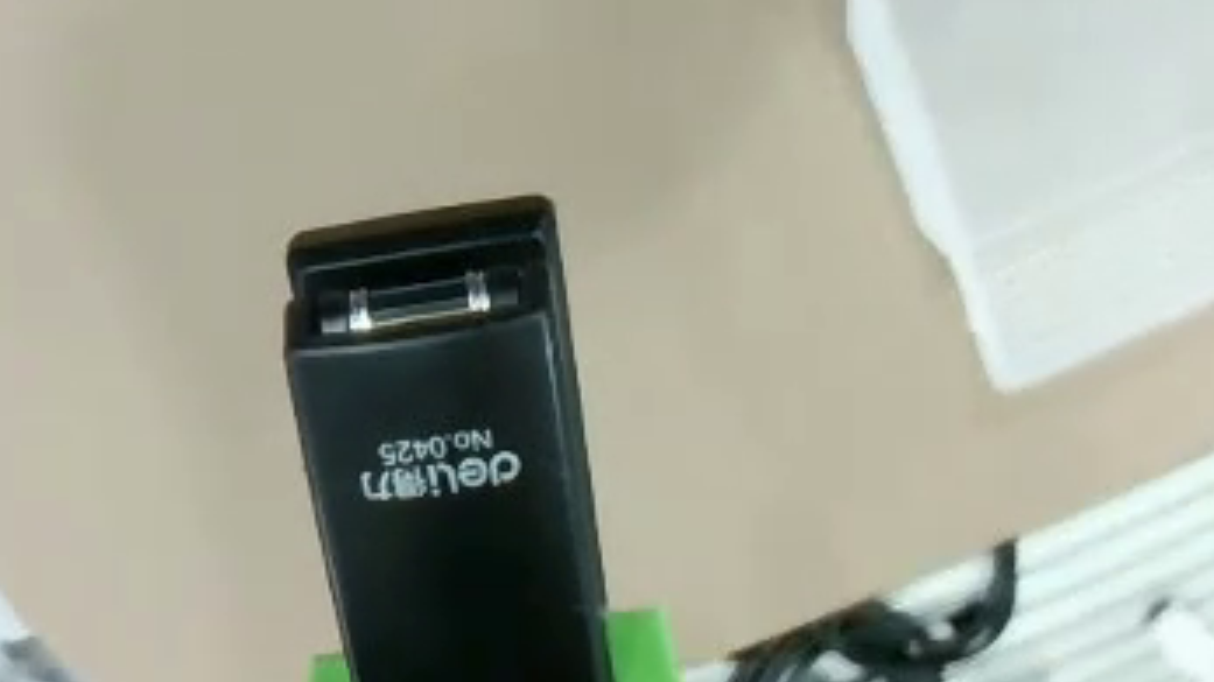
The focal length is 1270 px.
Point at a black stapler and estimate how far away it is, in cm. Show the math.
Pixel: (456, 648)
Edges: (350, 681), (614, 645)
Apparent size = sqrt((614 - 350)^2 + (681 - 645)^2) = 266 px
True size ≈ 2.8 cm
Distance = focal length * true size / apparent size = 1270 * 2.8 / 266 = 13.4 cm
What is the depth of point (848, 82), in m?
0.43
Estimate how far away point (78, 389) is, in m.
0.46
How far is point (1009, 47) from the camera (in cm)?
42.7
